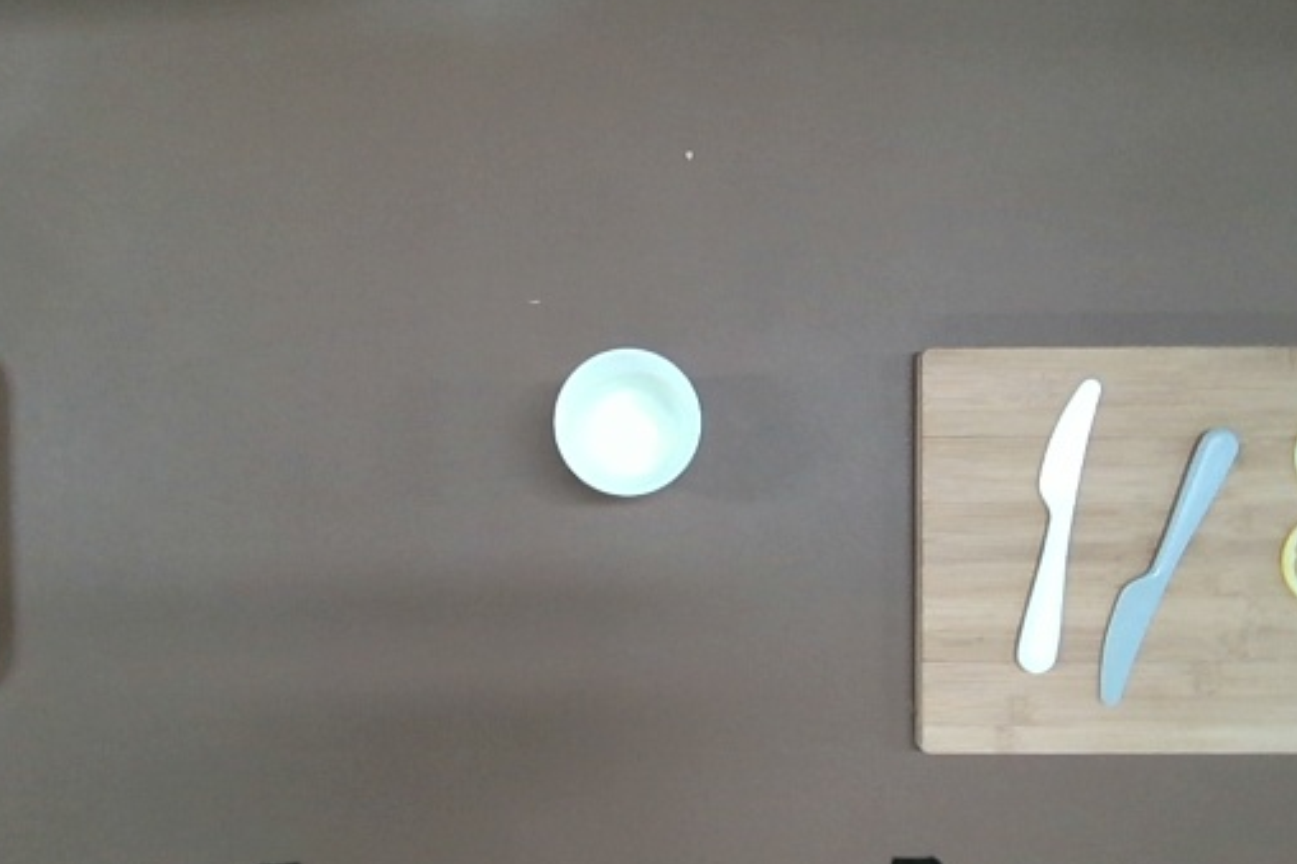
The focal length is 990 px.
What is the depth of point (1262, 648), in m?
0.57
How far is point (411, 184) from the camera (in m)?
0.59
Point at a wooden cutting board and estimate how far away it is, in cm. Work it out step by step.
Position in the image: (1244, 669)
Edge pixels: (1195, 350), (1195, 750)
Apparent size = 750 - 350 = 400 px
Actual size ~ 23.4 cm
Distance = focal length * actual size / apparent size = 990 * 23.4 / 400 = 57.9 cm
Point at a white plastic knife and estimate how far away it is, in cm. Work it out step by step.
Position in the image: (1068, 444)
Edge pixels: (1031, 672), (1077, 385)
Apparent size = sqrt((1077 - 1031)**2 + (672 - 385)**2) = 291 px
Actual size ~ 16.9 cm
Distance = focal length * actual size / apparent size = 990 * 16.9 / 291 = 57.5 cm
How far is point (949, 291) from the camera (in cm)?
58.7
